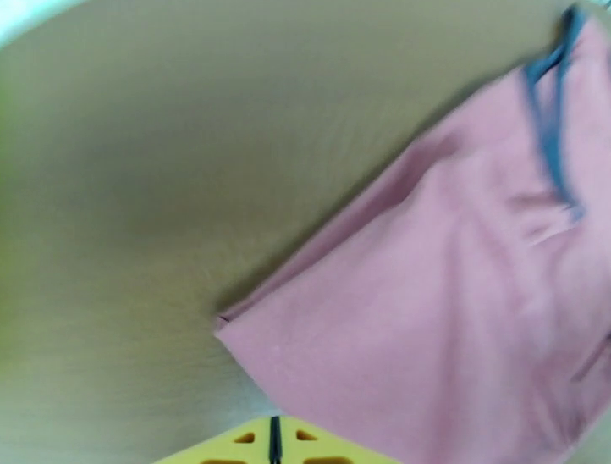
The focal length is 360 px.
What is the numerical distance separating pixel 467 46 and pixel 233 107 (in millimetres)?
180

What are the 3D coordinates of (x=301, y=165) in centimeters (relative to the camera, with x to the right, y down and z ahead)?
(-0.2, -3.8, 20.1)

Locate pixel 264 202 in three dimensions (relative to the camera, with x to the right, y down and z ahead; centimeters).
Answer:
(-2.3, -1.6, 19.8)

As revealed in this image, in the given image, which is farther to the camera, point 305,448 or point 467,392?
point 467,392

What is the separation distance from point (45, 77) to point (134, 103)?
0.097 meters

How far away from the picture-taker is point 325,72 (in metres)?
0.207

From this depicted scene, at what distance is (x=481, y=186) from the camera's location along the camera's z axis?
0.681 feet

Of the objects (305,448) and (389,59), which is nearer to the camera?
(305,448)

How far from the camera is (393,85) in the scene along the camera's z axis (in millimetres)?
210

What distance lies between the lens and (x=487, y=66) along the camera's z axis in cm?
21.8

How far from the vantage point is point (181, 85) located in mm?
201

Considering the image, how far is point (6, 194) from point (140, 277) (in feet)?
0.437

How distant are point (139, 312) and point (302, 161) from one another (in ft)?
0.423

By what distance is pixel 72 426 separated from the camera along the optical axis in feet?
0.576

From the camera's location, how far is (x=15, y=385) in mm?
174

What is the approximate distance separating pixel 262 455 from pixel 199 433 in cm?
15.3

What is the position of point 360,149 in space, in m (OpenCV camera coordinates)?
(0.033, -0.048, 0.204)

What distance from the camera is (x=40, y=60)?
7.71 inches

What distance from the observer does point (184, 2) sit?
8.14 inches

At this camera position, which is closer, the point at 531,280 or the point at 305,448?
the point at 305,448

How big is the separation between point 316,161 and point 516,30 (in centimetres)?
22.9
